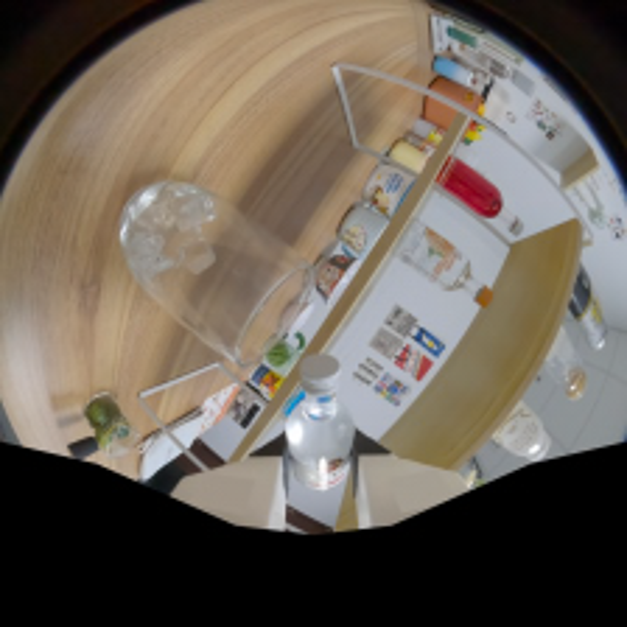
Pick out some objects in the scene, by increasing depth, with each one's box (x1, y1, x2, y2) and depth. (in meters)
glass with ice: [120, 182, 314, 367], 0.091 m
red liquid bottle: [437, 157, 523, 235], 0.161 m
food can: [361, 165, 414, 218], 0.500 m

